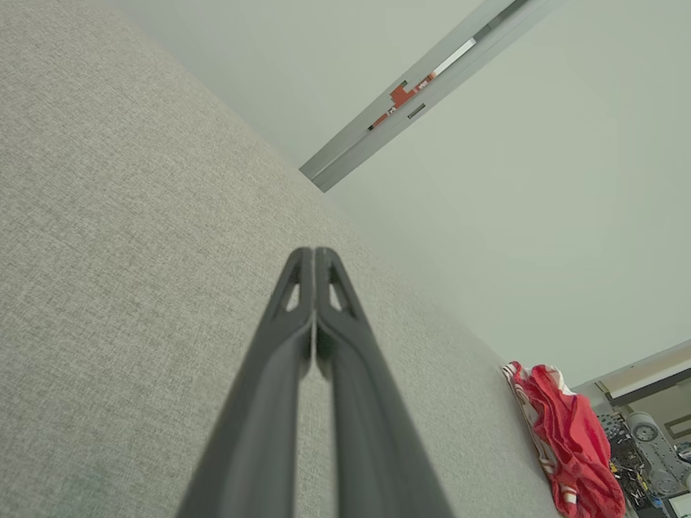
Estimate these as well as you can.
Question: The spot at [473, 272] and the spot at [129, 489]: which of them is farther from the lens?
Answer: That's the spot at [473, 272].

Question: Work out how far the spot at [206, 177] is from the camera's viewpoint.
Answer: Looks like 300 millimetres.

Question: The spot at [242, 8] is it farther from camera than the spot at [561, 465]?
Answer: Yep

